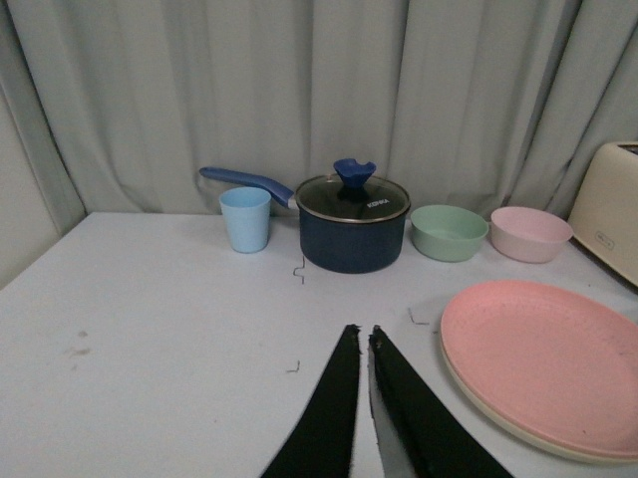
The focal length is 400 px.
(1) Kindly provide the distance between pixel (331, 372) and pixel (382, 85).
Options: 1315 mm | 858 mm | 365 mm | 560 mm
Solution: 560 mm
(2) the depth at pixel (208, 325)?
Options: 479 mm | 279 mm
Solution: 479 mm
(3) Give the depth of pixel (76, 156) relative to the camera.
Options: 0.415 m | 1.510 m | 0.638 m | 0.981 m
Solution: 0.638 m
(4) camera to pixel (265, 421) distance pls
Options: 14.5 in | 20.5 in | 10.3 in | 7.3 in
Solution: 14.5 in
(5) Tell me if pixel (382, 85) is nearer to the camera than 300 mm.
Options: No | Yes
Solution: No
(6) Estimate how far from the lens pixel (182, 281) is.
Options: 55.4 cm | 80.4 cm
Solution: 55.4 cm
